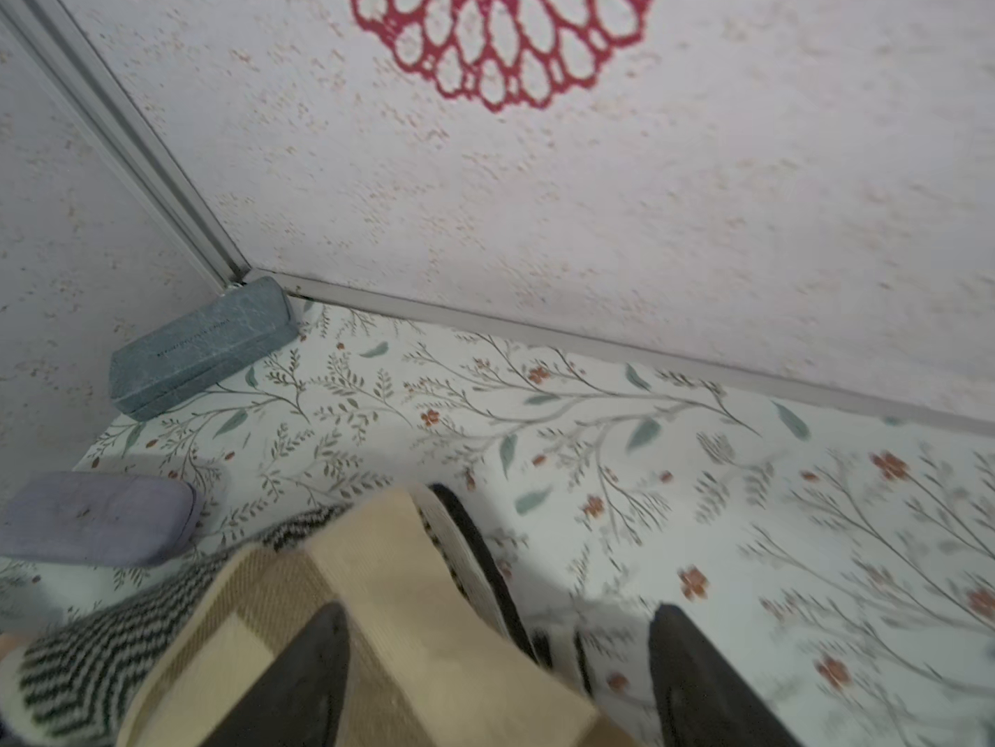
Input: Before grasping the black-and-white herringbone cloth seen at (66, 687), what lateral and vertical alignment move is needed?
Output: Left: 223 mm, down: 155 mm
Input: how far till the fingertips are even with the blue-grey case seen at (220, 338)
Output: About 336 mm
Input: State whether the lavender case seen at (75, 519) appears left or right of the gripper.
Output: Left
